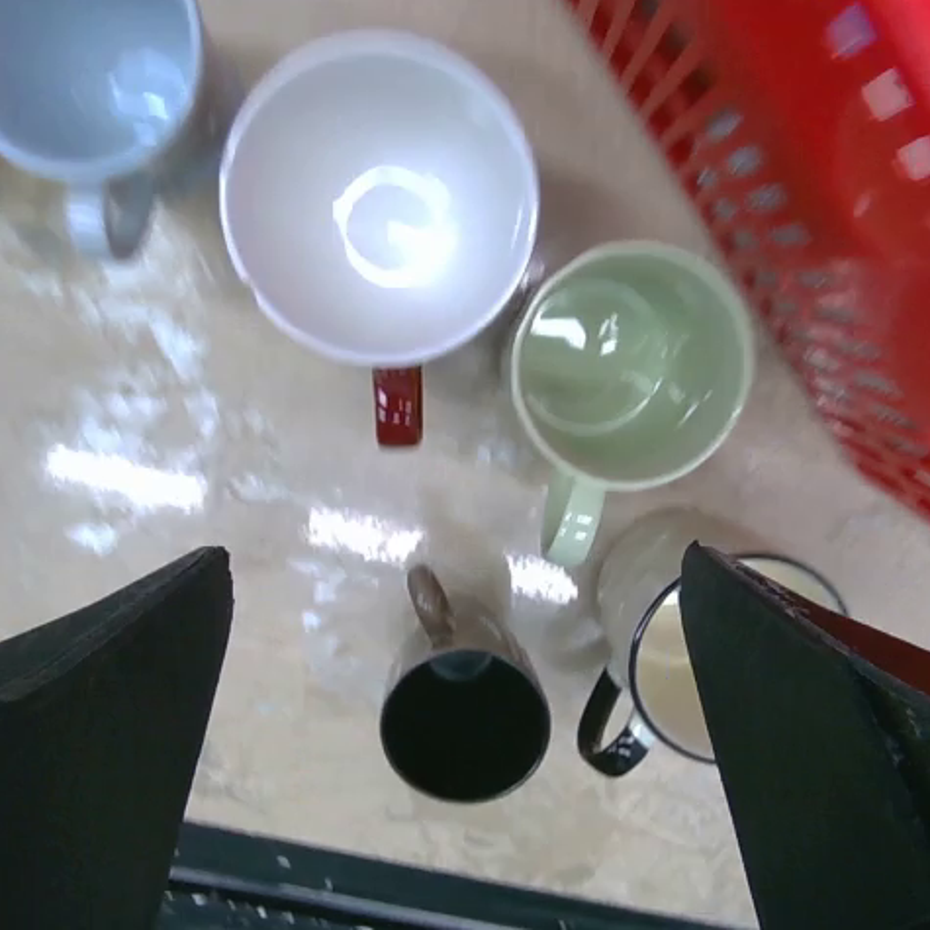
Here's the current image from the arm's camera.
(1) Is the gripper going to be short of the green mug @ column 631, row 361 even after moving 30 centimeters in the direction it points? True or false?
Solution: false
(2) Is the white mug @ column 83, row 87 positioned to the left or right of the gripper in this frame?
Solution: left
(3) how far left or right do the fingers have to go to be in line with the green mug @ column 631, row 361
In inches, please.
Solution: right 3.2 inches
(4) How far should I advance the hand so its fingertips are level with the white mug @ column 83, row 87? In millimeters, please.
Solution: 225 millimeters
